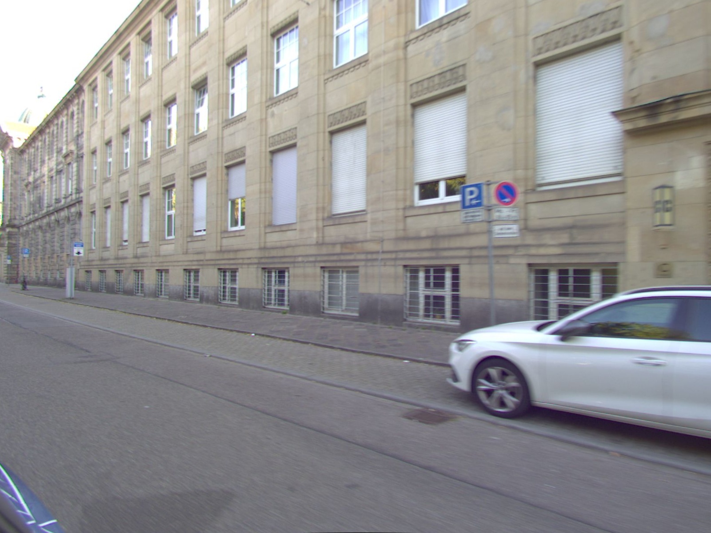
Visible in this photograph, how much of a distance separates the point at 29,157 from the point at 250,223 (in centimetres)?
4849

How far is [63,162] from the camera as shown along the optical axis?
126 ft

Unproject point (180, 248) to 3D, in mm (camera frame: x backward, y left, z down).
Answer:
(-21136, 8291, -809)

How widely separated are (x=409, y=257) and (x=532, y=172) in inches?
138

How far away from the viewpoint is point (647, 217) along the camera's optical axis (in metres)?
7.50

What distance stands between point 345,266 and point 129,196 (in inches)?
749

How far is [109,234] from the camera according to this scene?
2987 cm

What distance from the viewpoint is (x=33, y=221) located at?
46186 millimetres

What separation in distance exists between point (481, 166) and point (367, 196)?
364cm

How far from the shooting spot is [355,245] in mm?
12674

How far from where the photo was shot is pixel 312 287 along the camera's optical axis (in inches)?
545

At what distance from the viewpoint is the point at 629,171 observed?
771cm

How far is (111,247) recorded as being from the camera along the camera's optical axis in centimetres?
2838

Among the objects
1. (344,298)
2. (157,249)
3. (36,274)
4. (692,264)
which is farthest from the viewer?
(36,274)

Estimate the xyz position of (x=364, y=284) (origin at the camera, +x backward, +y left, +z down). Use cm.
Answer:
(-1229, -25, 49)

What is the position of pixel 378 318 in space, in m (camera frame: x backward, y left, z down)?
(-11.88, -0.63, 1.35)

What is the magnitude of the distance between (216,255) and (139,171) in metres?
10.9

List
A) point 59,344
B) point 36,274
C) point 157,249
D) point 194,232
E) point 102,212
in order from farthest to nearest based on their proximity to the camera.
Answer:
point 36,274 > point 102,212 > point 157,249 > point 194,232 > point 59,344

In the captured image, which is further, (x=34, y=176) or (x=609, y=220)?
(x=34, y=176)

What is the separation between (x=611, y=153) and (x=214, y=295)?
1506 centimetres

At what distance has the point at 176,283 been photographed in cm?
2093

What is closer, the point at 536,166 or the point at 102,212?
the point at 536,166
